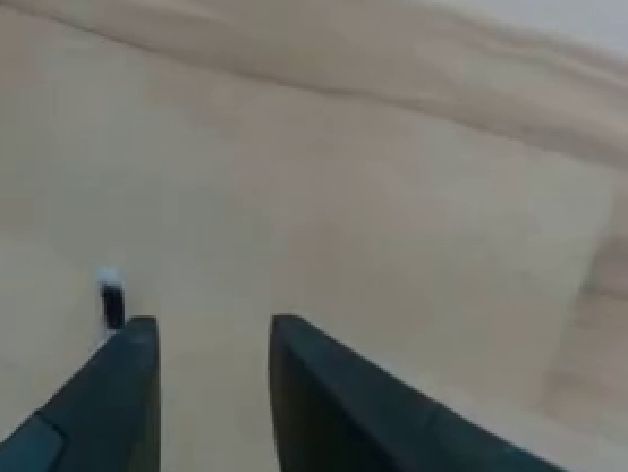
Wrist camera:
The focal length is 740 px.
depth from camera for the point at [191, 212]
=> The camera is separated from the point at [191, 212] by 122 mm.
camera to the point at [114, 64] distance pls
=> The photo places the point at [114, 64] at a depth of 118 mm.
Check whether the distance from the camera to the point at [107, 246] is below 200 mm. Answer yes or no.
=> yes
